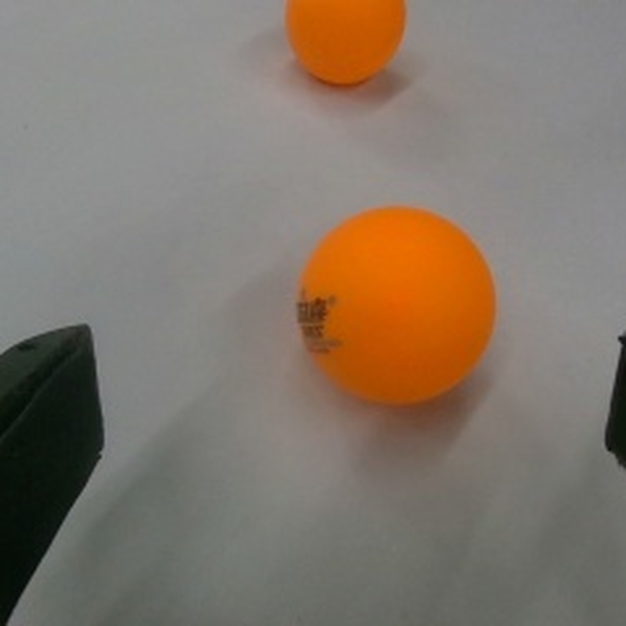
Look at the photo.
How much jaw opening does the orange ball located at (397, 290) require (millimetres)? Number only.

37

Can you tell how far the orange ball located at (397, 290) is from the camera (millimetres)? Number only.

100

